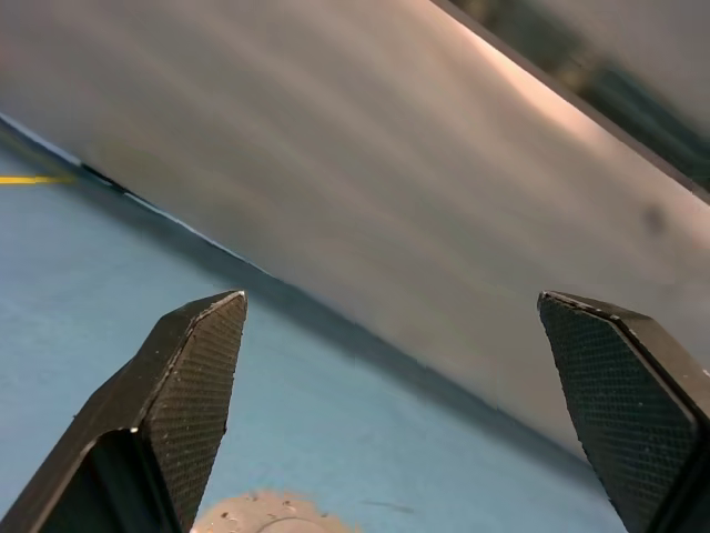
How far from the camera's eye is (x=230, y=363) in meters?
0.10

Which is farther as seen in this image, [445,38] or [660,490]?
[445,38]

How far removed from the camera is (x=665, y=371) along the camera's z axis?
2.52 inches

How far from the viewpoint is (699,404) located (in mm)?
58

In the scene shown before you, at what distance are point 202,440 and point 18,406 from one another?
275mm

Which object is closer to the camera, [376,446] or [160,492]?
[160,492]

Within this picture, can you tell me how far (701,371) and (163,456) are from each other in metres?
0.08

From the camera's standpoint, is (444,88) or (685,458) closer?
(685,458)

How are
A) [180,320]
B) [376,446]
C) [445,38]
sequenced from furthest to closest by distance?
1. [445,38]
2. [376,446]
3. [180,320]

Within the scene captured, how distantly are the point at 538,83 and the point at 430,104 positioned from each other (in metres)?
0.14

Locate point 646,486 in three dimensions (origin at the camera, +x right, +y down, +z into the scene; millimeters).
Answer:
(45, 33, 66)

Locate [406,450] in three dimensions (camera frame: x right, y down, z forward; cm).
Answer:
(5.9, 20.2, 49.1)

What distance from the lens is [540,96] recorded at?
22.57 inches

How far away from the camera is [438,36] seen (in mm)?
535

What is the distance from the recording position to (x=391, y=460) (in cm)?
45.5

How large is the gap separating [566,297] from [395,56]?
53.2 cm

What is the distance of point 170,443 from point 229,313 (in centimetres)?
3.4

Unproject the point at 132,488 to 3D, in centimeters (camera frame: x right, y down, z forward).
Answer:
(-3.1, 3.0, 6.0)

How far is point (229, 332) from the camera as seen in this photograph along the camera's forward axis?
3.71 inches

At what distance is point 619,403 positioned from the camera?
2.87 inches

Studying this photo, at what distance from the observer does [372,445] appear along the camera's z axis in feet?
1.52

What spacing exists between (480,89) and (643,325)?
56.0 cm

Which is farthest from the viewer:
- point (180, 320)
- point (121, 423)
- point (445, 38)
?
point (445, 38)
